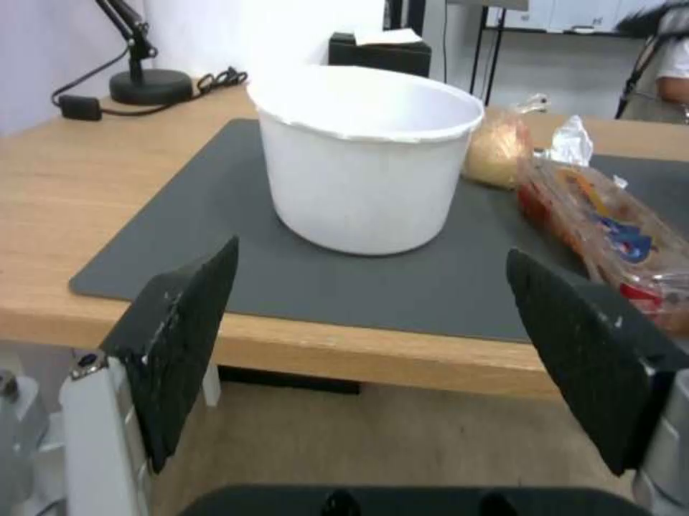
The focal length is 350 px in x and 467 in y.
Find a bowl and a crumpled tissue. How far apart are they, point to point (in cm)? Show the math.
Bowl: at (366, 158), depth ~ 27.9 cm
Crumpled tissue: at (573, 142), depth ~ 53.4 cm
Offset across the image ~ 34.2 cm
Depth offset = 53.4 - 27.9 = 25.5 cm
Distance = sqrt(offset across the image**2 + depth offset**2) = sqrt(34.2**2 + 25.5**2) = 42.7 cm
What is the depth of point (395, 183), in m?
0.288
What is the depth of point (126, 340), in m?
0.076
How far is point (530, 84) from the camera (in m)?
2.896
